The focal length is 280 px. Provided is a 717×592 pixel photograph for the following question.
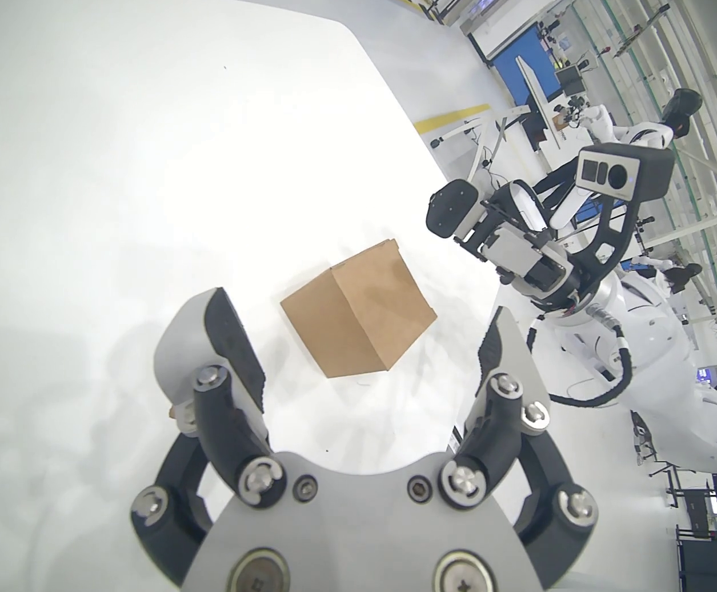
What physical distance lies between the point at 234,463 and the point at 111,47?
13.04 inches

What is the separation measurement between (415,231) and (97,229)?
36.0 centimetres

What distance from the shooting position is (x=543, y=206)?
228.8cm

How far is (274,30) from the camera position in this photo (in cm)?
34.5

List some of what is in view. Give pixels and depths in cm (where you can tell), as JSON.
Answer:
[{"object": "silver plate", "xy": [356, 538], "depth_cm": 4.9}, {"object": "black cable", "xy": [626, 367]}]

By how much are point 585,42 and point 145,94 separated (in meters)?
6.305

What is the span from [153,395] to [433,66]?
3735 millimetres

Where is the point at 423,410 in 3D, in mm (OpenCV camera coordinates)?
(75, 132, 312)

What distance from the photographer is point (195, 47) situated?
25.7 cm

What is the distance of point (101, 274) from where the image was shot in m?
0.164

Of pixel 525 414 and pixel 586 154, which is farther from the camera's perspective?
pixel 586 154

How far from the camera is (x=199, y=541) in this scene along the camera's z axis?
62 millimetres

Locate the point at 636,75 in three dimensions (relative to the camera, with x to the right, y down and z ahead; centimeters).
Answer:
(423.5, -337.2, 352.8)

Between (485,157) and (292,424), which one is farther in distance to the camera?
(485,157)

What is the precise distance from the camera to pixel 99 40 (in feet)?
0.648

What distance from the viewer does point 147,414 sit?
159 mm

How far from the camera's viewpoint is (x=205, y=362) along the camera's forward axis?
8.0 centimetres

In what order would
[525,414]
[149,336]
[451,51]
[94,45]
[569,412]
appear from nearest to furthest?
1. [525,414]
2. [149,336]
3. [94,45]
4. [569,412]
5. [451,51]
